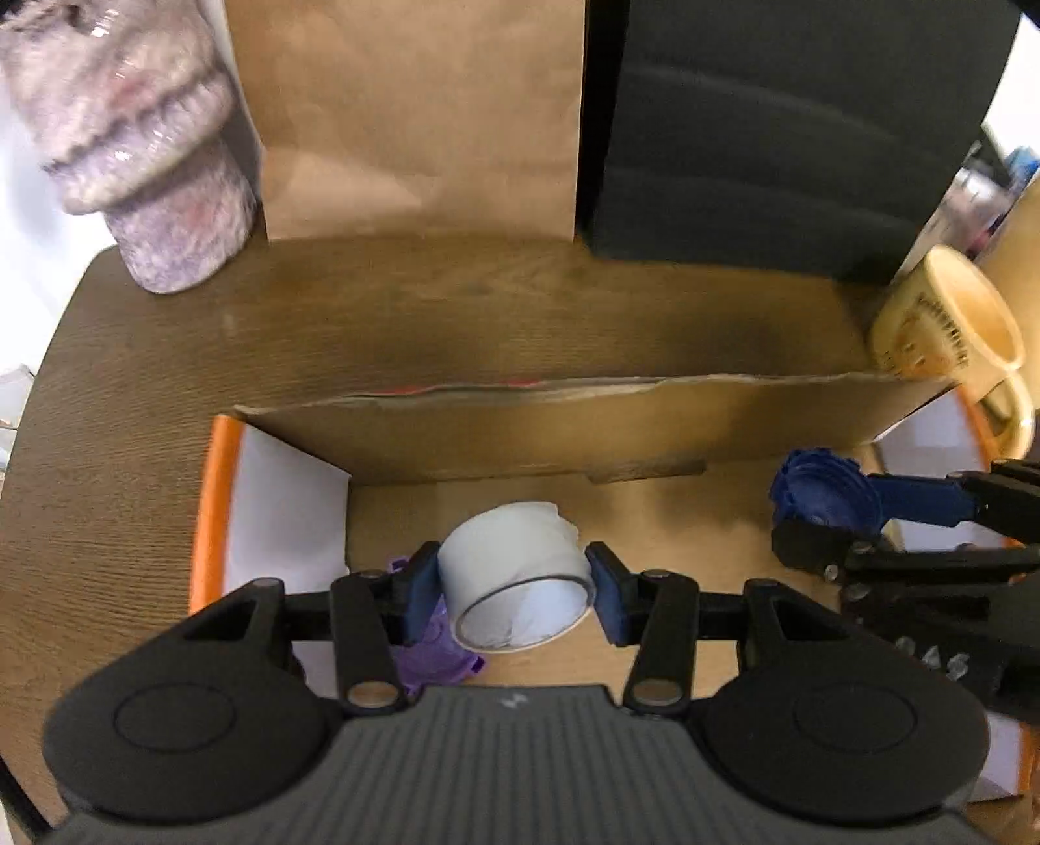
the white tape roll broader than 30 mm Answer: Yes
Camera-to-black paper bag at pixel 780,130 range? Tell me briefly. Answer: I'd estimate 196 mm.
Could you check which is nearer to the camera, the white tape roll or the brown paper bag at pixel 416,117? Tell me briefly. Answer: That's the white tape roll.
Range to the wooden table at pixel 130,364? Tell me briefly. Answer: 243 mm from the camera.
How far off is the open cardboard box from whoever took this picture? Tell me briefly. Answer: Roughly 177 mm from the viewpoint.
